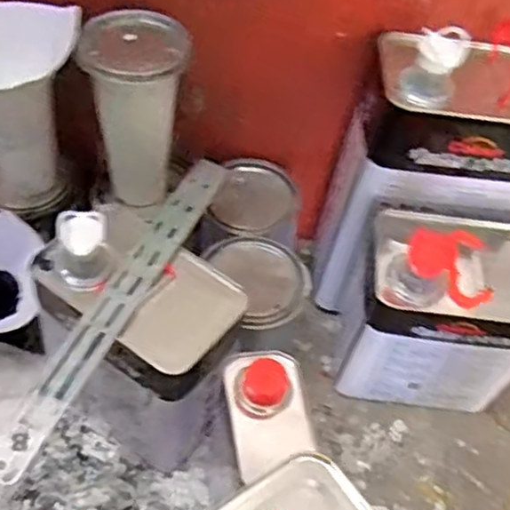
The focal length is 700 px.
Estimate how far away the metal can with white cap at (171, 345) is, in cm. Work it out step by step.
Opposite edges: (48, 246), (217, 403)
True span ≈ 20.8 cm
Apparent span = sqrt((217 - 48)^2 + (403 - 246)^2) = 231 px
Depth = focal length * true span / apparent span = 700 * 20.8 / 231 = 63.0 cm
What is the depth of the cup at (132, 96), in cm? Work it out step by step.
Opposite edges: (148, 10), (115, 200)
True span ≈ 18.2 cm
Apparent span = sqrt((148 - 115)^2 + (200 - 10)^2) = 193 px
Depth = focal length * true span / apparent span = 700 * 18.2 / 193 = 66.0 cm
